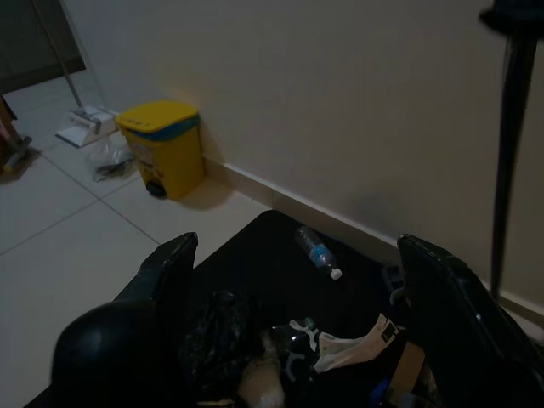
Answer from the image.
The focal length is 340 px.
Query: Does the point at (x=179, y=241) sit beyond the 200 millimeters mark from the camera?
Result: No.
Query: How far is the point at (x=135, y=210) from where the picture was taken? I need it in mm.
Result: 1011
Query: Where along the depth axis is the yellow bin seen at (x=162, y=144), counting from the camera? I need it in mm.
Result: 924
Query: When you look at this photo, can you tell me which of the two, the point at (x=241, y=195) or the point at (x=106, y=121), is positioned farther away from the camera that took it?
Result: point at (x=106, y=121)
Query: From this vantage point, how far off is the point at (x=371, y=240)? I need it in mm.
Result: 818
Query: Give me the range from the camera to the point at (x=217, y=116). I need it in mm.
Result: 960
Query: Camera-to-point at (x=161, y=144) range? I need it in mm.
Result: 922
